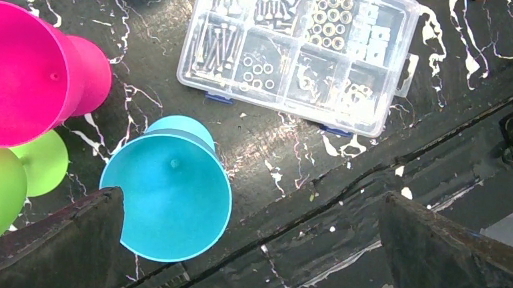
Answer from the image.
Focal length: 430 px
Q1. In OpenGL-style texture coordinates with v = 0 at the bottom of the image, which has the greater v, the blue cup near (165, 168) or the pink cup near (15, 76)?
A1. the pink cup

Q2. If the pink cup near (15, 76) got shoved toward the blue cup near (165, 168), would it move to the right from the camera's view?
A2. yes

Q3. To slide the blue cup near (165, 168) away from the centre of the photo, which side of it should you push on, right or left?
A3. right

Q4. If you crop this photo from the top edge downward, is the pink cup near (15, 76) the last of the two to be cut away, compared with the blue cup near (165, 168)?
A4. no

